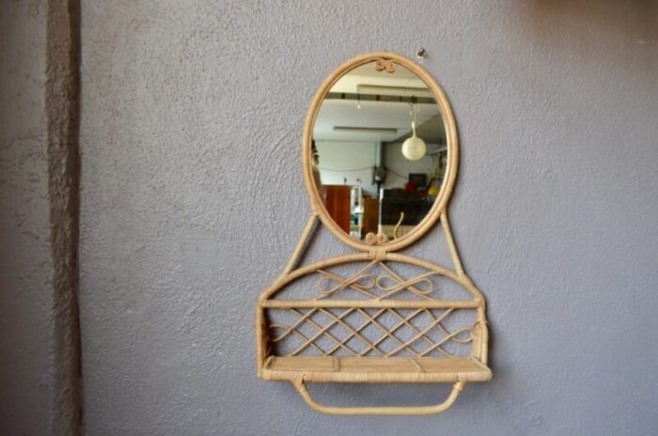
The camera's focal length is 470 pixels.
- Tell me how far into the scene the curved rattan loop at <377, 408> sits, measured from the camera.
- 0.835 m
- Estimate the distance from the camera to the rattan wall mirror at <377, 219>.
- 0.891 m
- depth from camera for the spot at pixel <648, 164>
- 0.960 m
- Guess how far the bamboo rod at <373, 304> is from the lens.
- 0.879 m
- What's the z-distance of the woven rattan frame at <374, 295> from the camera?
- 0.896 m
- depth of the mirror glass at <379, 151>
- 0.910 m
- Tell me how far it is between the woven rattan frame at <374, 295> and the curved rattan loop at <377, 408>.
- 0.200 m
- For this image, determine the depth of the spot at pixel <273, 292>.
- 0.867 m
